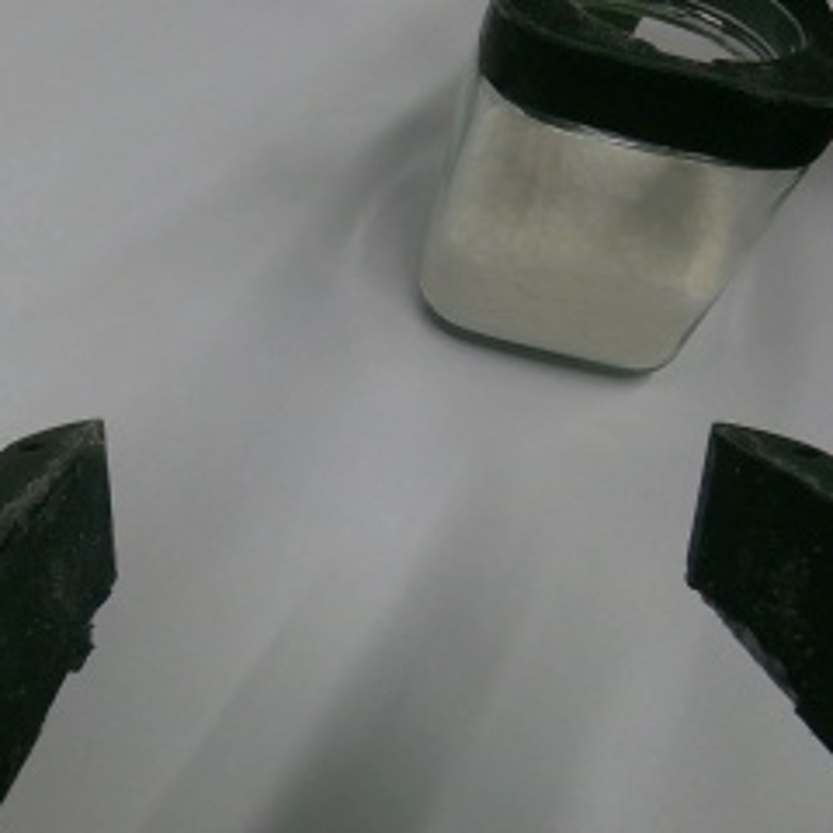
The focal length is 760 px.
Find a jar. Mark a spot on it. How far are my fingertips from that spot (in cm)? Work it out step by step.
Where the fingertips would meet: pixel (400, 467), depth: about 11.4 cm
Jar: pixel (623, 192), depth: about 16.0 cm
Forward = object depth - fingertip depth = 16.0 - 11.4 = 4.6 cm
Right of the fingertips: about 5.1 cm
Down from the fingertips: about -5.5 cm
Total distance = sqrt(forward^2 + right^2 + down^2) = sqrt(4.6^2 + 5.1^2 + (-5.5)^2) = 8.8 cm
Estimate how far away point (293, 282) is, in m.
0.210
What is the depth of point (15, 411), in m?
0.173
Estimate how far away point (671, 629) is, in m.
0.158
